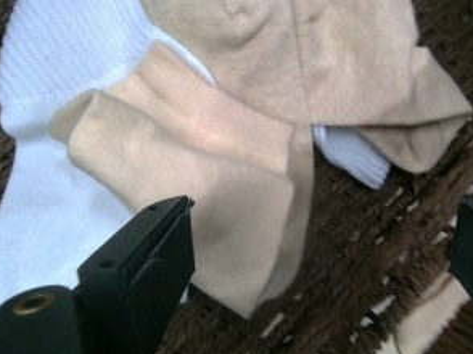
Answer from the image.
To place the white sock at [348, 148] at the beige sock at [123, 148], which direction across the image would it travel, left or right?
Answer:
left
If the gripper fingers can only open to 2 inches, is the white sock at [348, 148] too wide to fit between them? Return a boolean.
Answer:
false
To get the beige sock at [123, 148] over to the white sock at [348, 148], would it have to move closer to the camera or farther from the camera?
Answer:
farther
